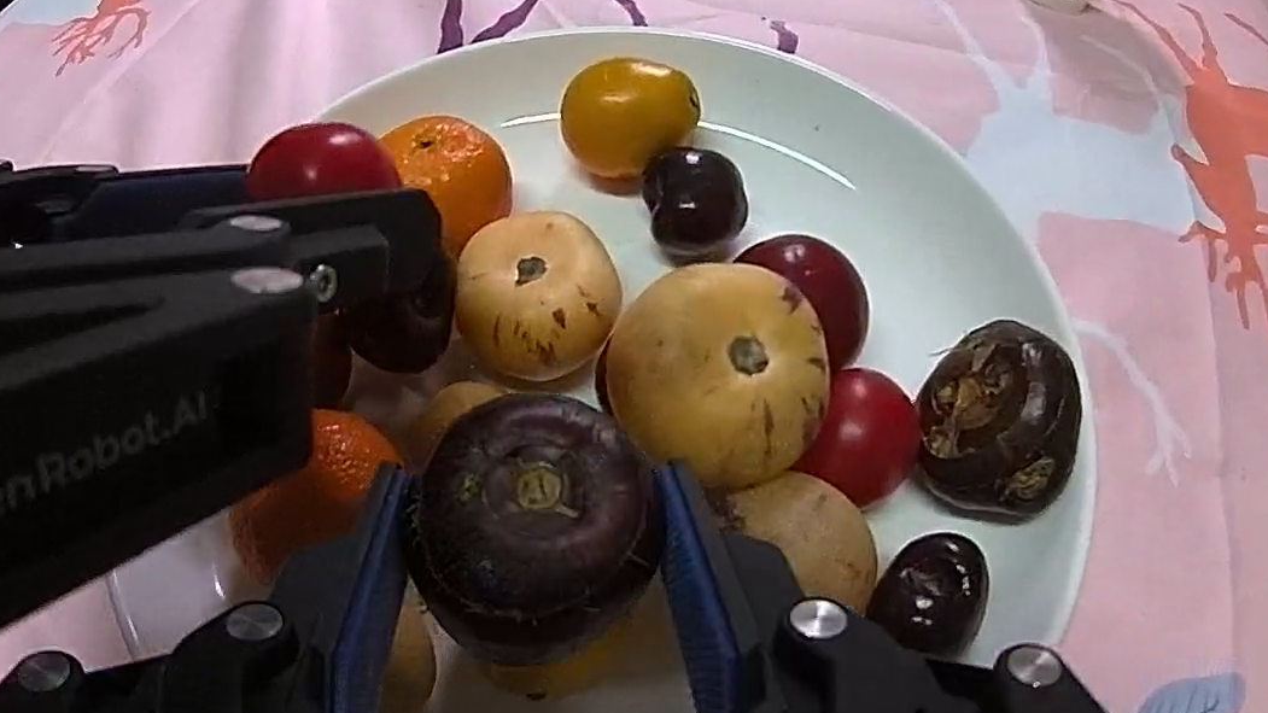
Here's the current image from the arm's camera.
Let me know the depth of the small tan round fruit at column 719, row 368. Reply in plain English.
The small tan round fruit at column 719, row 368 lies at roughly 13.7 centimeters from the camera.

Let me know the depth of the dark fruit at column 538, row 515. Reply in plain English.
The dark fruit at column 538, row 515 lies at roughly 10.4 centimeters from the camera.

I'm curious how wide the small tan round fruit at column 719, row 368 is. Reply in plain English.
The small tan round fruit at column 719, row 368 has a width of 4.4 centimeters.

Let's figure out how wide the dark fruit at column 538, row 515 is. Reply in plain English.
A gripper closing on the dark fruit at column 538, row 515 needs an opening of about 3.9 centimeters.

